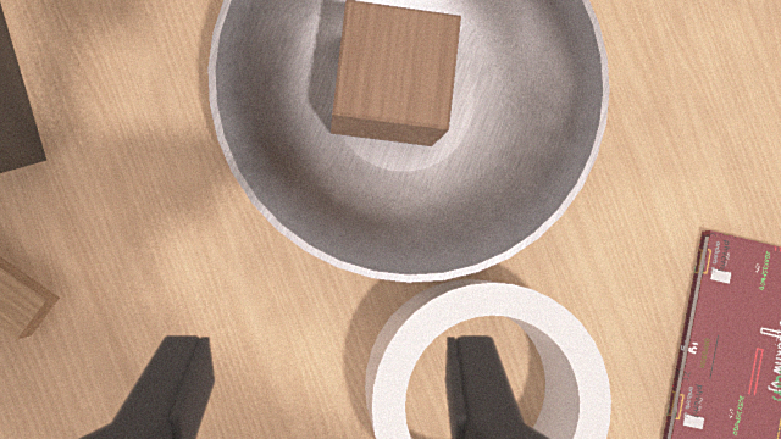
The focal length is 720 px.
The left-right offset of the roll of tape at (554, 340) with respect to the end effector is 8.1 centimeters right.
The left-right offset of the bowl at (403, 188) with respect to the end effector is 1.7 centimeters right.
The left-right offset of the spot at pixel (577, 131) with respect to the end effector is 9.7 centimeters right.
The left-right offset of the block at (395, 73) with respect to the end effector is 1.3 centimeters right.
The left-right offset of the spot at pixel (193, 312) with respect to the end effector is 8.3 centimeters left.
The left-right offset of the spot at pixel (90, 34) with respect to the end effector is 13.3 centimeters left.
